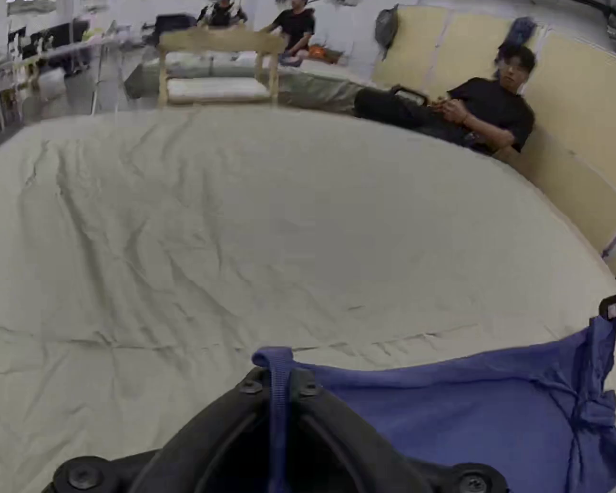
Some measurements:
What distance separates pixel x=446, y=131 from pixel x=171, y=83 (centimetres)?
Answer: Approx. 129 cm.
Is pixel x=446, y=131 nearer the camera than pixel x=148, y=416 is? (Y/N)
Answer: N.
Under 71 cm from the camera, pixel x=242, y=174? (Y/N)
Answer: Y.
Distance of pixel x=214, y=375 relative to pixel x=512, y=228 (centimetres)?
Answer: Approx. 69 cm.
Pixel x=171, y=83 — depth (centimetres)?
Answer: Approx. 102 cm.
